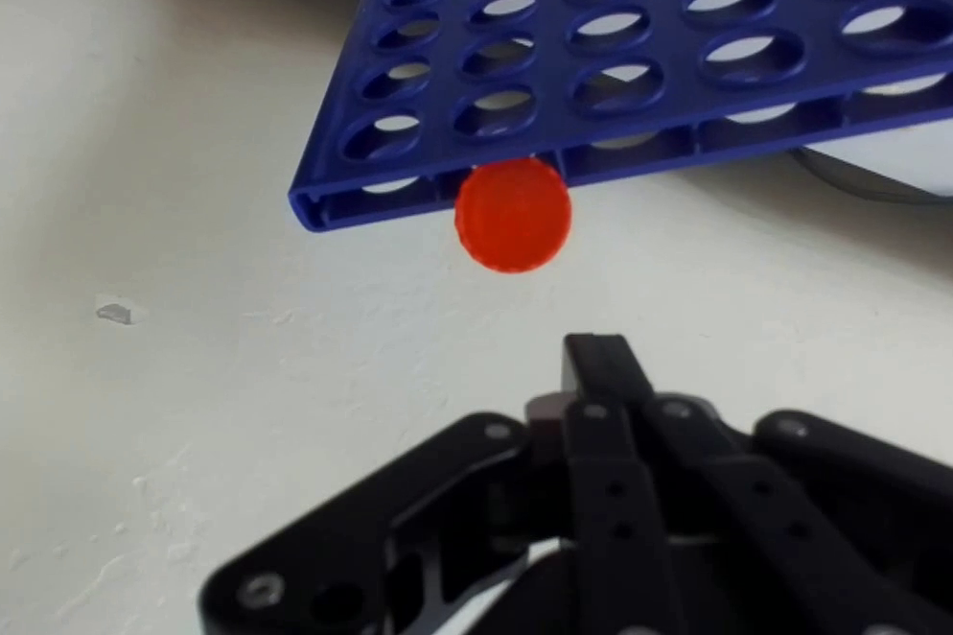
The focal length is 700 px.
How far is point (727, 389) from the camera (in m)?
0.400
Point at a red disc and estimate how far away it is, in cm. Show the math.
Location: (512, 215)
Opposite edges: (456, 226), (571, 207)
Size in pixels = √((571 − 456)² + (226 − 207)²) = 117 px
Physical size ≈ 3.1 cm
Distance from the camera = focal length × physical size / size in pixels = 700 × 3.1 / 117 = 18.5 cm
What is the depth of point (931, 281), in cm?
56.4
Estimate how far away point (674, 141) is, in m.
0.183
